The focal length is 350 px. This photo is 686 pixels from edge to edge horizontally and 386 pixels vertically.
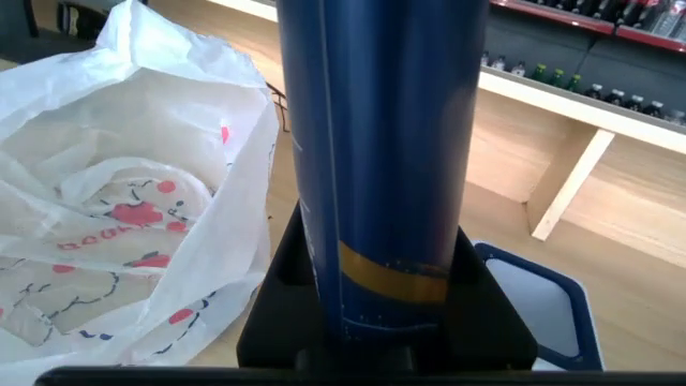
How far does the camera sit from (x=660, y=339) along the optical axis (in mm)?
337

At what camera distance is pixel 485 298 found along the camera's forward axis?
0.076 m

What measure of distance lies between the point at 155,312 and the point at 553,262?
1.378 feet

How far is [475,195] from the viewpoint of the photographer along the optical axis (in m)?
0.521

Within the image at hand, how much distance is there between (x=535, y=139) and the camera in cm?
49.4

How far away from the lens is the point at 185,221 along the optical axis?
30.9cm

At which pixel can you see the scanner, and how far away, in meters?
(536, 311), 0.234 meters

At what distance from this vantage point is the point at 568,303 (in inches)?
9.62

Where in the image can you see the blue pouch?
(382, 139)

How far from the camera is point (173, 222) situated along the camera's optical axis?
0.996ft

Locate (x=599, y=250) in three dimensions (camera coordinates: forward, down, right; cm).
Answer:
(46.4, 7.5, 34.6)

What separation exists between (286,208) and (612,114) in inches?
14.34

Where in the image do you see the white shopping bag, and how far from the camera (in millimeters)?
(118, 236), 277 millimeters

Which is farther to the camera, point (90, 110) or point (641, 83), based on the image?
point (641, 83)

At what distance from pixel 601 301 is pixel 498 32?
1735 mm

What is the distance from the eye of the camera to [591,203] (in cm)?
50.0

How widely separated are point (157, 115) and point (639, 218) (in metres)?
0.622

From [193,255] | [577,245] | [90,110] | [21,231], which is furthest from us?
[577,245]

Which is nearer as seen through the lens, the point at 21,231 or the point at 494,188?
the point at 21,231

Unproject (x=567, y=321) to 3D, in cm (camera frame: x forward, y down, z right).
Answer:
(23.2, 8.5, 15.1)
